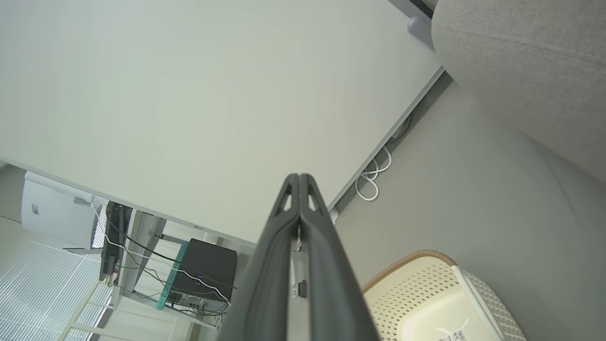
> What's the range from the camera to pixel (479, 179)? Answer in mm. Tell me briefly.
Its depth is about 524 mm.
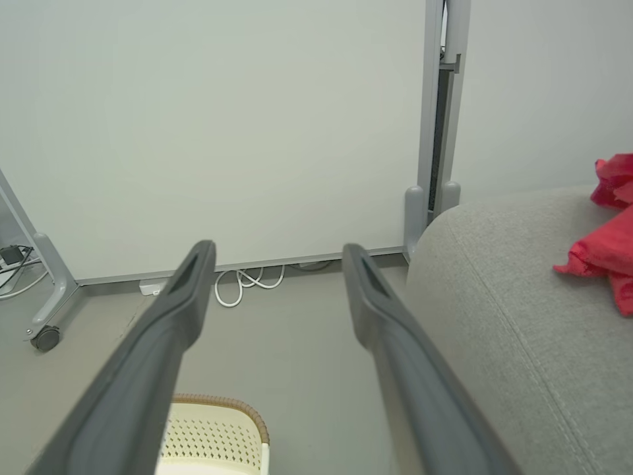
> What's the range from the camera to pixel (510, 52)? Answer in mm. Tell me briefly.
Its depth is about 618 mm.
